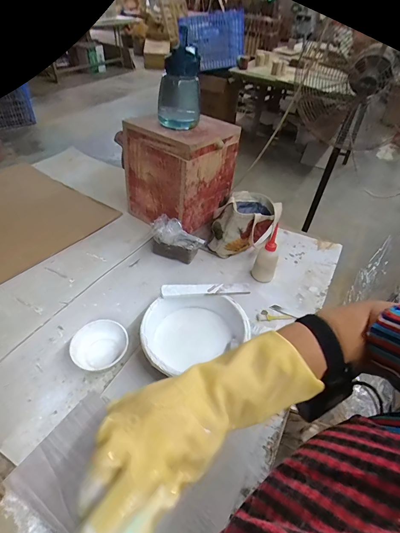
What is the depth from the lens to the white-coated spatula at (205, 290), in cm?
68.7
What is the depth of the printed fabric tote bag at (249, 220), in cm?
93.1
